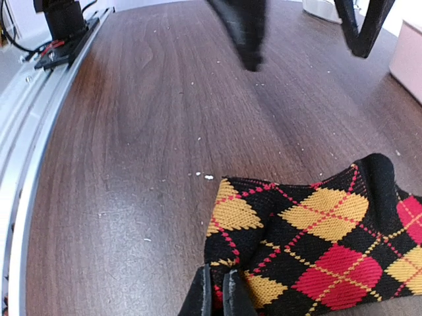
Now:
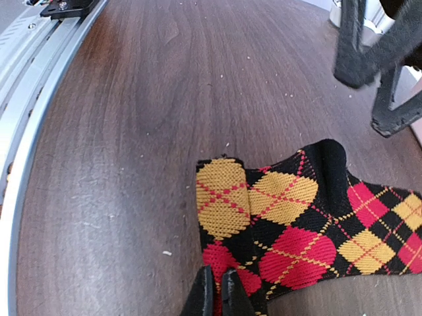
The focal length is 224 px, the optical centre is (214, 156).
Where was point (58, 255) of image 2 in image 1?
[58, 254]
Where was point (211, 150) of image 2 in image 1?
[184, 146]
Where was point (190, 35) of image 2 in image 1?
[163, 56]
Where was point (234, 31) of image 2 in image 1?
[204, 42]
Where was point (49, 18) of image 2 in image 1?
[42, 69]
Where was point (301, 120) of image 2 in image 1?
[274, 103]
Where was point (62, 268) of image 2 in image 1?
[61, 264]
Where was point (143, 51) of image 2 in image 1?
[122, 79]
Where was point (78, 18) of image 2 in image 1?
[67, 64]
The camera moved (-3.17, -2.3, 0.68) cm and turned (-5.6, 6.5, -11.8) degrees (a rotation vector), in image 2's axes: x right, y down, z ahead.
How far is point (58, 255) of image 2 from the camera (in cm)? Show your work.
Match in image 1: (58, 254)
Lens distortion: too large to triangulate
Depth ≈ 8.5 cm
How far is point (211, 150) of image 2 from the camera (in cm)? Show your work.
Match in image 1: (184, 146)
Lens distortion: small
Without the rotation = (184, 146) rotated by (5.6, -6.5, 11.8) degrees = (162, 115)
Disparity in x = 162 - 211 = -49 px
Pixels from centre = 162 - 214 = -52 px
Depth = (focal length · move right - pixels from centre · move ahead) / disparity = (224 · (-3.17) - (-52) · 0.68) / (-49) = (-710.08 - (-35.36)) / (-49) = -674.72 / (-49) = 13.8 cm
